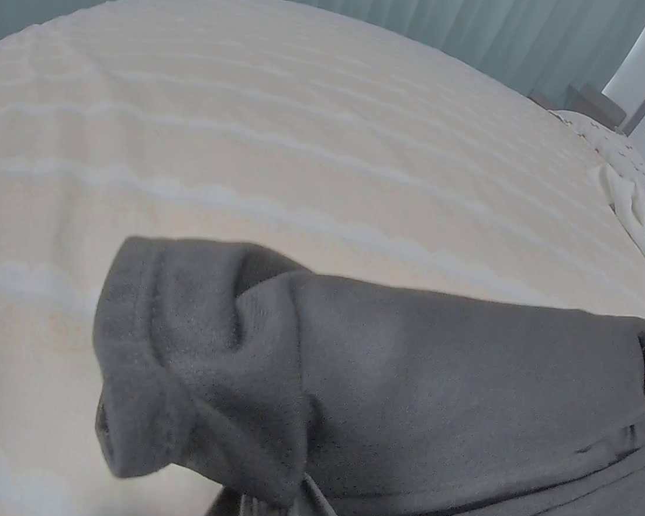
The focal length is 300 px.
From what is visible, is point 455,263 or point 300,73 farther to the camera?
point 300,73

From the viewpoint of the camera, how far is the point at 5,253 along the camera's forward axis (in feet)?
0.315

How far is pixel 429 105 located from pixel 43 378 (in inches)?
18.92

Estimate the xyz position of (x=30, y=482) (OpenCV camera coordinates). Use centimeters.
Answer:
(-9.1, 6.8, 5.0)

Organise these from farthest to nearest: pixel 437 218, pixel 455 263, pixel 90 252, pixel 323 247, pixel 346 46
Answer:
1. pixel 346 46
2. pixel 437 218
3. pixel 455 263
4. pixel 323 247
5. pixel 90 252

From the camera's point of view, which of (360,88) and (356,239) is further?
(360,88)

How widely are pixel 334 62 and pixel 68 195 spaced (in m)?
0.394

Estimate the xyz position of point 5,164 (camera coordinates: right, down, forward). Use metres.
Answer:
(-0.195, -0.072, 0.129)

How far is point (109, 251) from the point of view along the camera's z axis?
116 mm

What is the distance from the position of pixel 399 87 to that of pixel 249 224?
0.372 metres

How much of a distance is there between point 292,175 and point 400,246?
7.8 centimetres

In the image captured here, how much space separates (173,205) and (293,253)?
6.6cm

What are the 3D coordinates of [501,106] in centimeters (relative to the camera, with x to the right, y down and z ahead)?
(42.1, -36.0, 65.1)

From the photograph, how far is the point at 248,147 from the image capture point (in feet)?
0.646

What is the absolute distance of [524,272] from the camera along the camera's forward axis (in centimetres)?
21.5

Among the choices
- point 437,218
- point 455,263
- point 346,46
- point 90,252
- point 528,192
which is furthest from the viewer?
point 346,46

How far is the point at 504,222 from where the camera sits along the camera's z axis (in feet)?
0.829

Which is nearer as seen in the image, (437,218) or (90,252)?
(90,252)

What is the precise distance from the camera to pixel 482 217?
240 mm

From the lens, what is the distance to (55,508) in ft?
0.161

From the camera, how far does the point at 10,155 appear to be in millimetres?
135

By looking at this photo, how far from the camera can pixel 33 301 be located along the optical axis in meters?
0.089

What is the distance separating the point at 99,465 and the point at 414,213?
0.214 m
